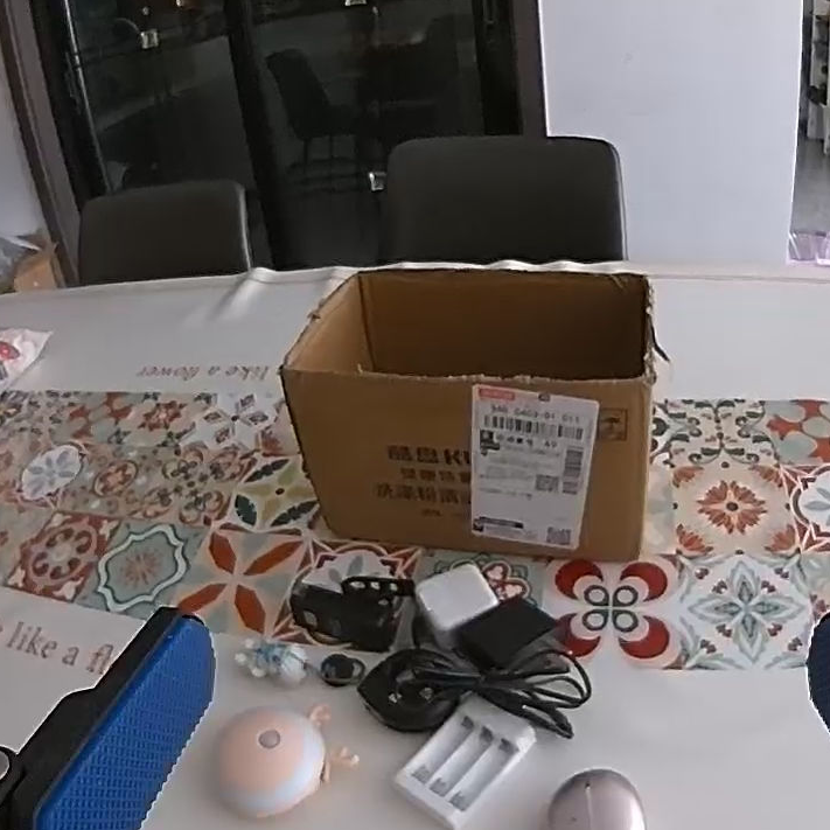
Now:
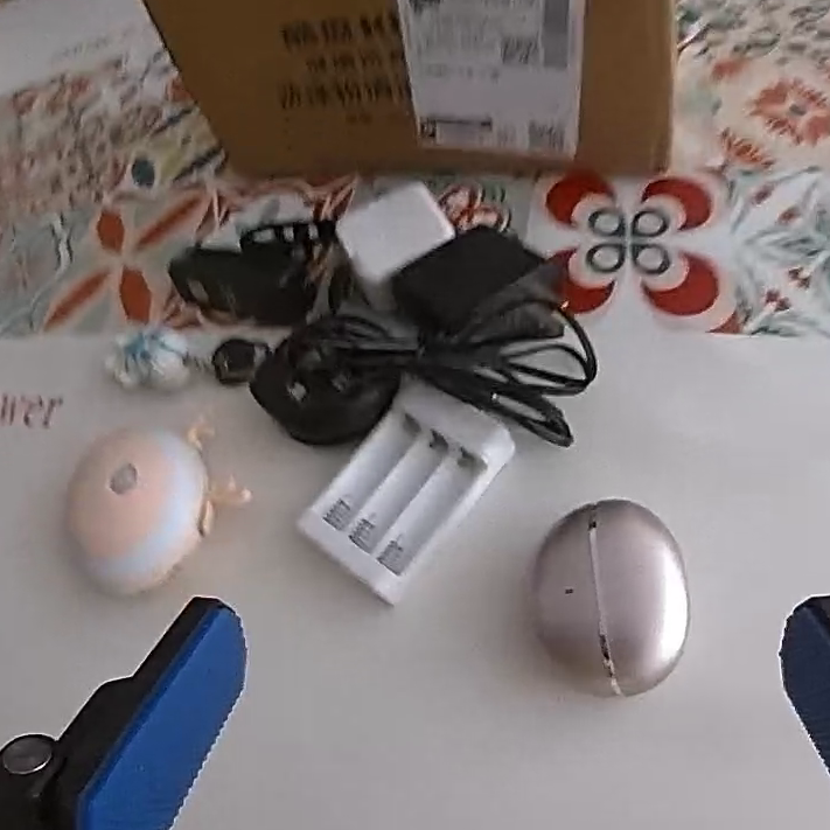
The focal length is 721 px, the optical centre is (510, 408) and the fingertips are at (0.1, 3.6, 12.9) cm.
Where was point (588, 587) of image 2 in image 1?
[584, 818]
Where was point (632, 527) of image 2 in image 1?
[611, 785]
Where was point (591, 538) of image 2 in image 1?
[586, 791]
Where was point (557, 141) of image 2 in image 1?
[565, 539]
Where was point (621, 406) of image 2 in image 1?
[604, 715]
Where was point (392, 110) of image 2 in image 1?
[456, 510]
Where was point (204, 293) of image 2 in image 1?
[314, 620]
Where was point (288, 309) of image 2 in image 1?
[381, 641]
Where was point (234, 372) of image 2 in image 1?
[338, 678]
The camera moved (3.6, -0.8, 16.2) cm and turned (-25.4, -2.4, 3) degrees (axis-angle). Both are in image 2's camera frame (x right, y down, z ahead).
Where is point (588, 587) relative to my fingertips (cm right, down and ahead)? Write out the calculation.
Same point in image 1: (584, 818)
Lens distortion: too large to triangulate
Depth by eye ≈ 21.3 cm
Right of the camera = (x − centre x) × depth / focal length = (588 − 510) × 21.3 / 721 = 2.3 cm
Down from the camera = (y − centre y) × depth / focal length = (587 − 408) × 21.3 / 721 = 5.3 cm
From the fingertips = (right, down, depth) − fingertips = (2.3, 5.3, 21.3) − (0.1, 3.6, 12.9) = (2.2, 1.7, 8.4) cm
Is that point where the fingertips would close? no
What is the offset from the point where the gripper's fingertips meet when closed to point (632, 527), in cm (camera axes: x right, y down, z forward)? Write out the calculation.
Same point in image 1: (611, 785)
Lens distortion: too large to triangulate
Depth by eye ≈ 22.1 cm
Right of the camera = (x − centre x) × depth / focal length = (632 − 510) × 22.1 / 721 = 3.7 cm
Down from the camera = (y − centre y) × depth / focal length = (527 − 408) × 22.1 / 721 = 3.6 cm
From the fingertips = (right, down, depth) − fingertips = (3.7, 3.6, 22.1) − (0.1, 3.6, 12.9) = (3.6, 0.0, 9.2) cm
Is that point where the fingertips would close? no
